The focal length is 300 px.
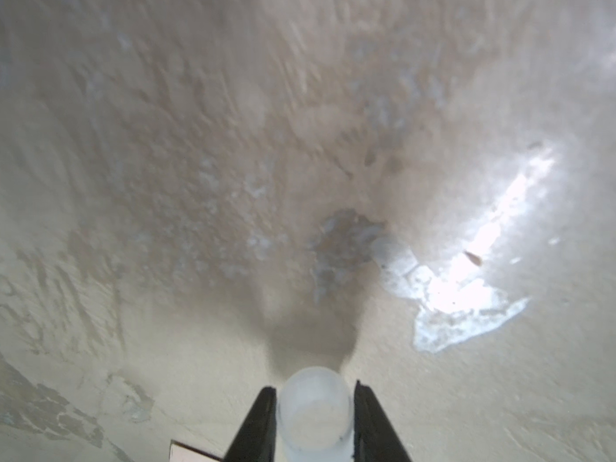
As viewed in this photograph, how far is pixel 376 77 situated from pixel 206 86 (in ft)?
0.123

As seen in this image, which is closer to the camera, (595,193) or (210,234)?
(595,193)

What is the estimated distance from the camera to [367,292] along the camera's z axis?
8.8 centimetres

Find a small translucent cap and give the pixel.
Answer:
(315, 425)

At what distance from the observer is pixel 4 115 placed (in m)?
0.084

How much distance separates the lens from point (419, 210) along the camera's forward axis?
0.235 ft

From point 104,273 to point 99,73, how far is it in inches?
2.60

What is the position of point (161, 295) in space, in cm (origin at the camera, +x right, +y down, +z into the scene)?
(-5.3, 2.2, 10.9)

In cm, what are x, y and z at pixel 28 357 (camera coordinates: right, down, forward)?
(-14.5, 6.1, 15.7)

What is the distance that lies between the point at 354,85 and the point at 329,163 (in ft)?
0.055

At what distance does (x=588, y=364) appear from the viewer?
84 mm

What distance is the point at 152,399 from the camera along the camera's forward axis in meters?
0.153

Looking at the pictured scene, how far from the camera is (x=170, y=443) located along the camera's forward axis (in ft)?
0.586

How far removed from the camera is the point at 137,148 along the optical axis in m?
0.080

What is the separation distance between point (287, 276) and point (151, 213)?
0.044 meters

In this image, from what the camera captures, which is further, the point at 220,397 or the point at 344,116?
the point at 220,397

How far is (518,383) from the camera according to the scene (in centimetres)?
9.4

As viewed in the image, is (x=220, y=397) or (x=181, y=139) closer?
(x=181, y=139)
